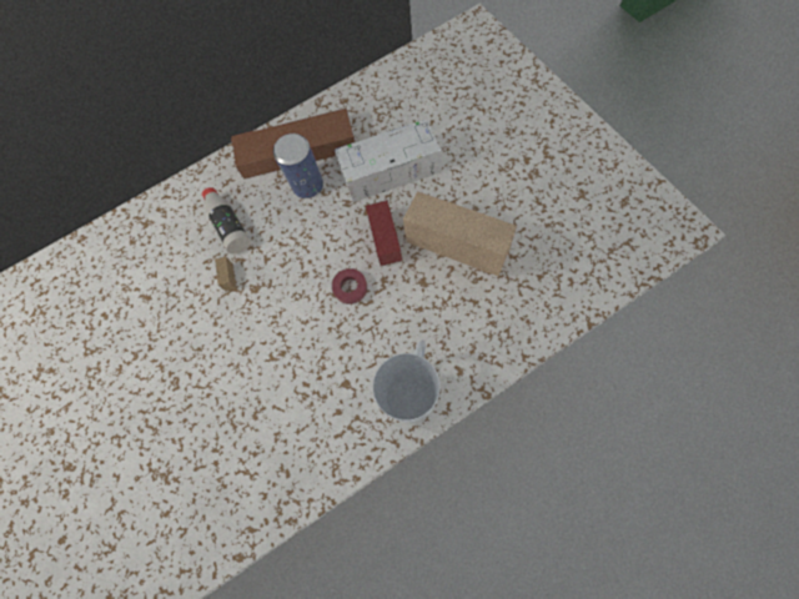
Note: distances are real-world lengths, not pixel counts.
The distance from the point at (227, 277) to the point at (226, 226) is 3.9 in.
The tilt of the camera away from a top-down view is 21 deg.
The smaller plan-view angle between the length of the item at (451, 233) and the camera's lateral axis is 25 deg.
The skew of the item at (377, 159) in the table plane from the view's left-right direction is 19 deg.
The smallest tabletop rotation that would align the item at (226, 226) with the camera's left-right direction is 58 deg.
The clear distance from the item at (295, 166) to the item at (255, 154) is 0.8 in.
